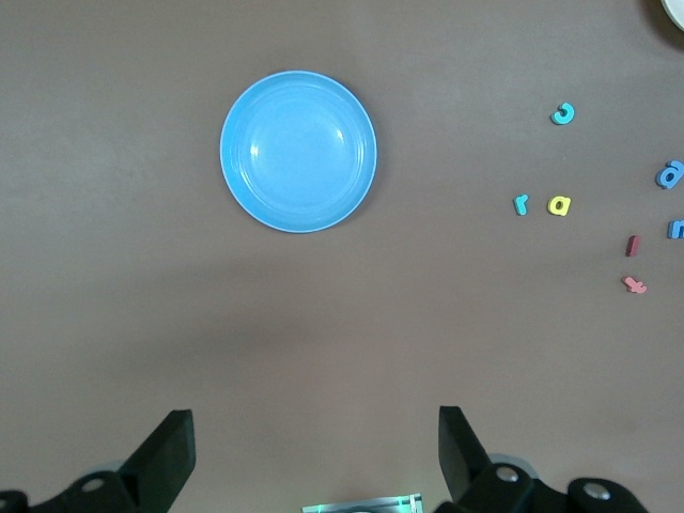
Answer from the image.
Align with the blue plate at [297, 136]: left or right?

Left.

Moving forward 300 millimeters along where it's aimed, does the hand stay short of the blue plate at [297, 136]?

Yes.

